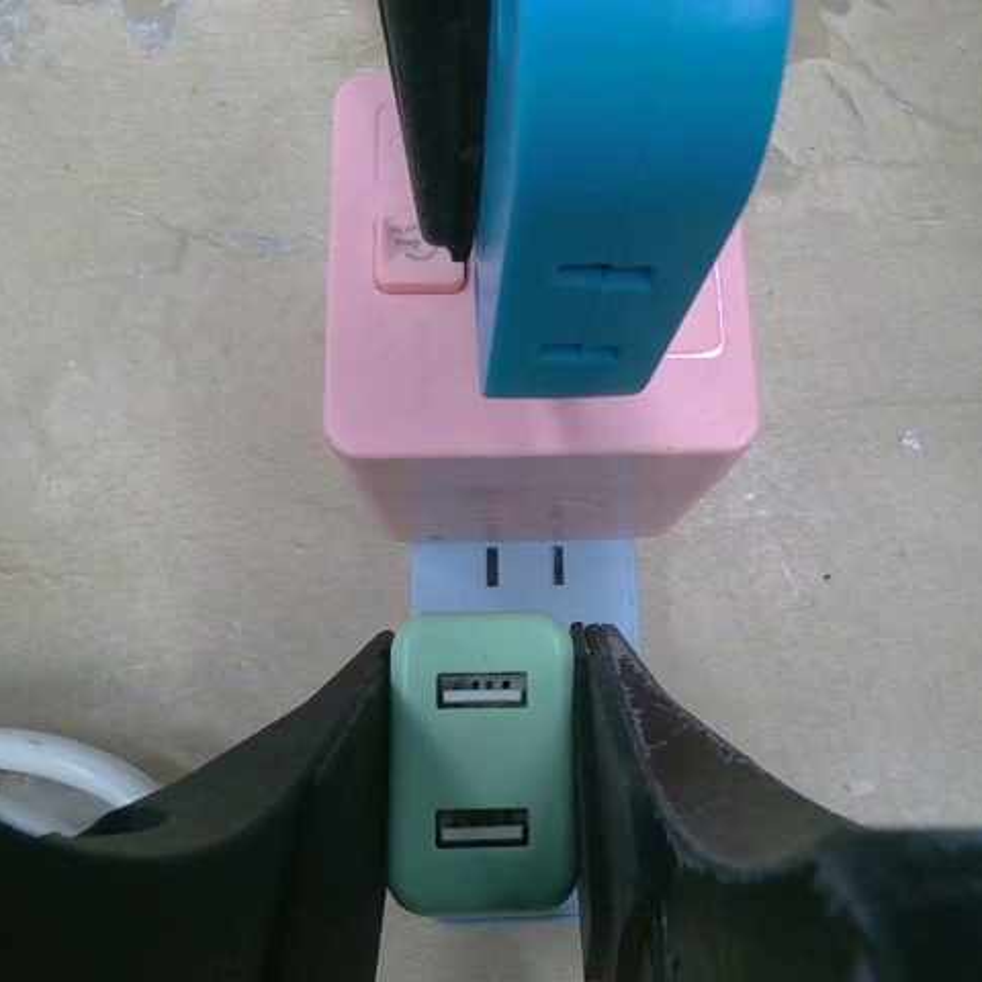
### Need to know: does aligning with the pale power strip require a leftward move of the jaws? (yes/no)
no

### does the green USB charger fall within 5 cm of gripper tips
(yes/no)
yes

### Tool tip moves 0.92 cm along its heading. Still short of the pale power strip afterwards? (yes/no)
yes

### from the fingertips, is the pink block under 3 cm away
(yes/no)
no

